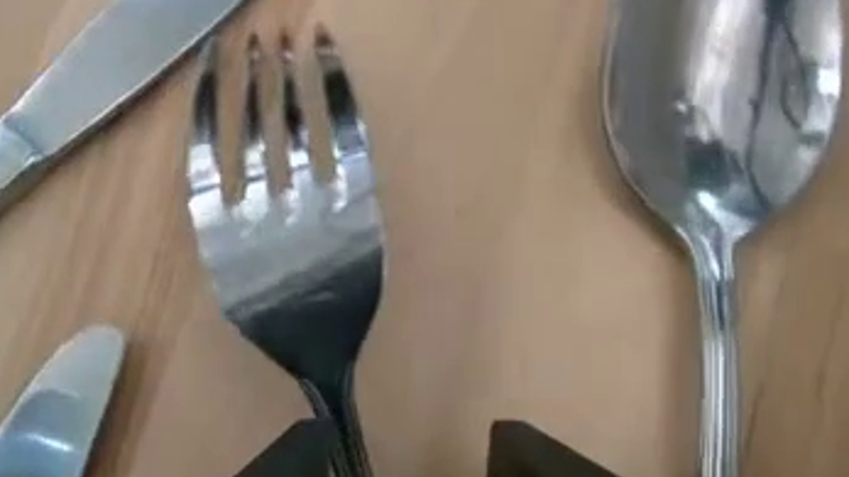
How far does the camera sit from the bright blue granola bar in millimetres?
This image doesn't seem to have a bright blue granola bar in it.

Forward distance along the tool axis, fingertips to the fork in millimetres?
24 millimeters forward.

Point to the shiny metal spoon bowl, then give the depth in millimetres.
(730, 25), 126 millimeters

